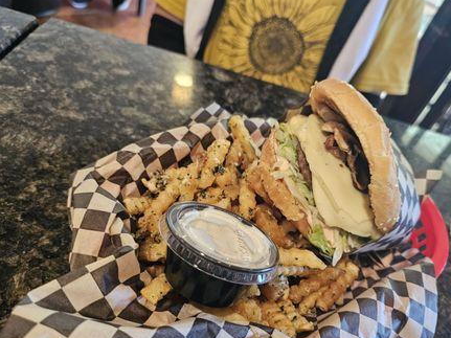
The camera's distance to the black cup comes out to 25.9 cm.
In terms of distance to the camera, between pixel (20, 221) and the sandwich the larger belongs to the sandwich.
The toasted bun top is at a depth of 32.0 cm.
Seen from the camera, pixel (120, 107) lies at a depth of 42.4 cm.
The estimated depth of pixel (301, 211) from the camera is 34.1 cm.
